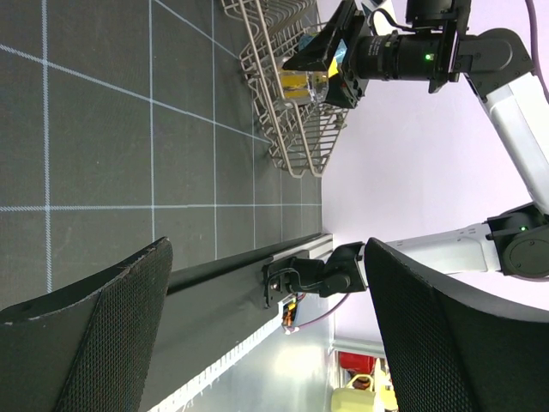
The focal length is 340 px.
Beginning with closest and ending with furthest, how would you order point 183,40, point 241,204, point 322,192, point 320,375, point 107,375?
1. point 107,375
2. point 183,40
3. point 241,204
4. point 320,375
5. point 322,192

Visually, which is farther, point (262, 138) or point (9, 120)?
point (262, 138)

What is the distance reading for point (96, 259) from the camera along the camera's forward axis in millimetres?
283

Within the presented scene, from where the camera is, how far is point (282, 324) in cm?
61.6

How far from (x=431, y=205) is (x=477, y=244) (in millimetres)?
367

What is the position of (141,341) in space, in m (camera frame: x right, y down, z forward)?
(-0.045, 0.045, 0.113)

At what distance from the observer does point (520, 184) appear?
0.727 meters

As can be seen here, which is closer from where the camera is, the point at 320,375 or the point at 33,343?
the point at 33,343

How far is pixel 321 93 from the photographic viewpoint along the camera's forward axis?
0.506 metres

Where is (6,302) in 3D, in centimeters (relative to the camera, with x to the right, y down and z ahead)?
(-18.0, 6.3, 22.3)

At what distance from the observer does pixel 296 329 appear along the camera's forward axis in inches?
25.70

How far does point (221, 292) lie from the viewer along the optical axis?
1.463 feet

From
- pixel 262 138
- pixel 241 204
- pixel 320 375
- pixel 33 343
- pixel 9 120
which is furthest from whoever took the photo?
pixel 320 375

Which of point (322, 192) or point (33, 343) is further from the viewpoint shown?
point (322, 192)

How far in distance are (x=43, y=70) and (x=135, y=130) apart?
3.55 inches

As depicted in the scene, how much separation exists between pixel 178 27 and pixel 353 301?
75.4 cm

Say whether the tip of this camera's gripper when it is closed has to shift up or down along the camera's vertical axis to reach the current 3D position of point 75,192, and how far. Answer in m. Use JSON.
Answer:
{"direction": "up", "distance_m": 0.030}

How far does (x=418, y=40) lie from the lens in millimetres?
409

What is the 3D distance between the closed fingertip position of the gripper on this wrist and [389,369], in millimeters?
66

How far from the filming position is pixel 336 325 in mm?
912

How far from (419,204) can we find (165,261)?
2.572 ft

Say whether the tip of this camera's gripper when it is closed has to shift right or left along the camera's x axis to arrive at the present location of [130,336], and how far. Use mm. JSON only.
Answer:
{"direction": "left", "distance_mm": 42}

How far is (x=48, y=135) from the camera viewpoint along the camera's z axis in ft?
0.817

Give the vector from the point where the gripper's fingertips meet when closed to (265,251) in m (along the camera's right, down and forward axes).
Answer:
(-0.013, 0.056, 0.421)

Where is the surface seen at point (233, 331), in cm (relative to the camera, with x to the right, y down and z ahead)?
(-5.8, 17.3, 46.8)

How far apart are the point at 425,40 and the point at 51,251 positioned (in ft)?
1.473

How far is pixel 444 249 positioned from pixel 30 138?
493 mm
